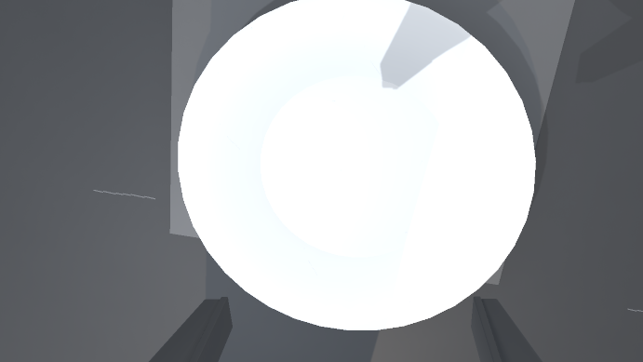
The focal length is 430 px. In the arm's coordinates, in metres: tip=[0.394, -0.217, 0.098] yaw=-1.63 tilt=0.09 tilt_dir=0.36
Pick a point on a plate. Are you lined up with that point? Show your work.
Plate: pixel (356, 161)
Where the gripper would land: (368, 185)
Offset right in the picture: about -0.007 m
Offset up in the picture: about 0.015 m
Picture right, in the arm's axes = (cos(yaw), sin(yaw)) = (cos(-1.63), sin(-1.63)) = (-0.059, -0.998)
Picture up, in the arm's axes = (-sin(yaw), cos(yaw)) = (0.998, -0.059)
Move = offset right * picture right + offset up * picture up = -0.007 * (-0.059, -0.998) + 0.015 * (0.998, -0.059) = (0.015, 0.006) m
Target = tip + move = (0.394, -0.217) + (0.015, 0.006) = (0.409, -0.211) m
Distance to move = sqrt(0.015^2 + 0.006^2) = 0.016 m
Lined up (within 0.02 m)? 0.016 < 0.02, so yes
